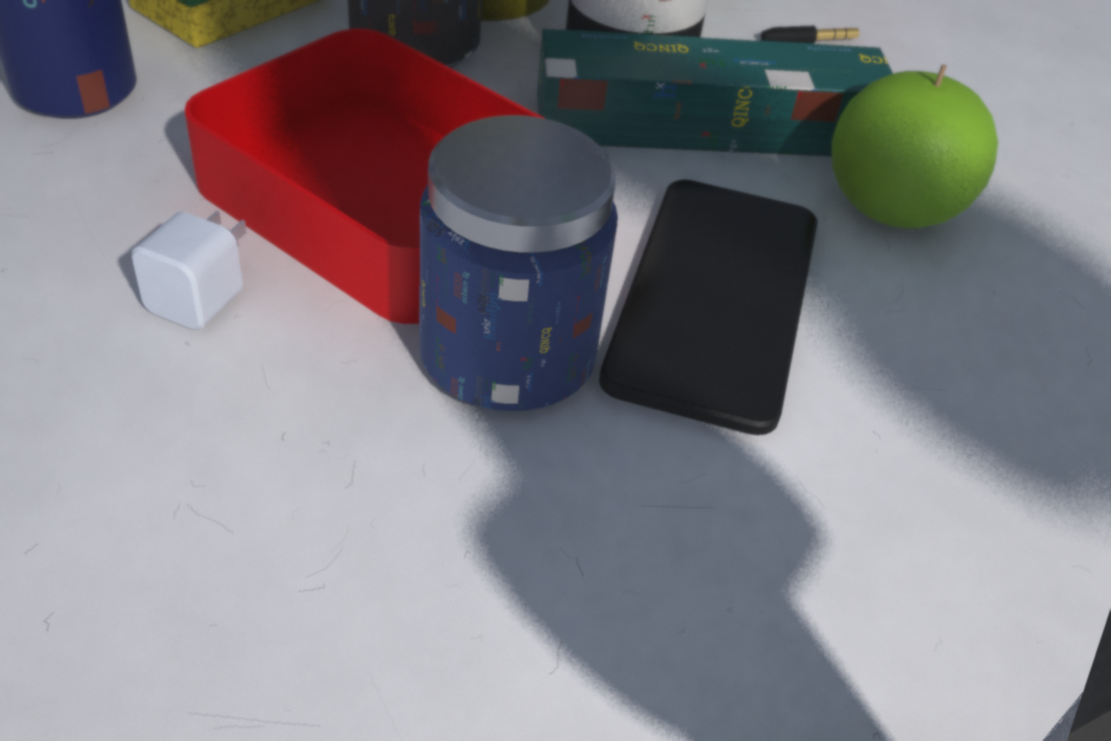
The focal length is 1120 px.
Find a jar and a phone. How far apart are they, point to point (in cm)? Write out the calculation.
Jar: at (515, 260), depth: about 38.6 cm
Phone: at (713, 308), depth: about 48.6 cm
Offset across the image: about 8.3 cm
Depth offset = 48.6 - 38.6 = 10.0 cm
Total distance = sqrt(offset across the image^2 + depth offset^2) = sqrt(8.3^2 + 10.0^2) = 13.0 cm
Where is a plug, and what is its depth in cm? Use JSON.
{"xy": [806, 34], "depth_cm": 67.2}
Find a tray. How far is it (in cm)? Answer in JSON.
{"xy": [342, 150], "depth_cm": 55.4}
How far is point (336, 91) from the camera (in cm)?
57.9
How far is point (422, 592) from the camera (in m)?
0.38
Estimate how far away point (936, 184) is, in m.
0.51
